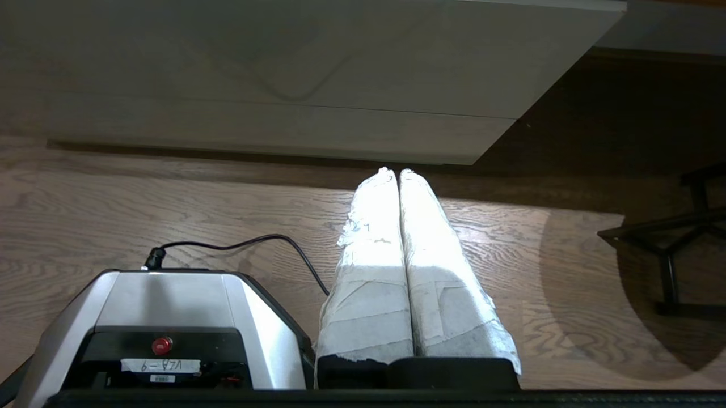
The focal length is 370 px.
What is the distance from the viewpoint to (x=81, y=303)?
628 millimetres

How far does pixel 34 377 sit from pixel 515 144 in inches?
43.33

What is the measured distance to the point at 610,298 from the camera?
34.55 inches

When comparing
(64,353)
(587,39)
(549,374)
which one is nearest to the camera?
(587,39)

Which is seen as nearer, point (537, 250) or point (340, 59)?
point (340, 59)

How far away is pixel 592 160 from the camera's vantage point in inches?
37.08

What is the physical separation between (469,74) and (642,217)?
2.482ft

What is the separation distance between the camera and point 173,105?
0.61 meters

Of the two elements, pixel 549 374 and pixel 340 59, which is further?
pixel 549 374

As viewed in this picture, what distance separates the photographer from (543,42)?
391 millimetres

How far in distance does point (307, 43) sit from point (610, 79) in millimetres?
941

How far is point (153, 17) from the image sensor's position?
390 mm

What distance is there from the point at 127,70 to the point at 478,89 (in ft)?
1.59

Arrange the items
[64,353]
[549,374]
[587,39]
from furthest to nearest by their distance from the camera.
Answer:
[549,374] → [64,353] → [587,39]

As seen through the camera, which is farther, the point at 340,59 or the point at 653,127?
the point at 653,127

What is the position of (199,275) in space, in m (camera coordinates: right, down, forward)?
(-0.285, 0.122, 0.630)

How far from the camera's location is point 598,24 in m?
0.36

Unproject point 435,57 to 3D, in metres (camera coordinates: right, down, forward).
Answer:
(0.084, -0.174, 0.430)

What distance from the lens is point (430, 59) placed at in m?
0.44

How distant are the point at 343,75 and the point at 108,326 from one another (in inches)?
22.89

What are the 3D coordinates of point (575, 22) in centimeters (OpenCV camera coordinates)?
(20.9, -18.1, 36.0)

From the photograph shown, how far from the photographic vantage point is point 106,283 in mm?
633

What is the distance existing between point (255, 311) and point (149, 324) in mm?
185
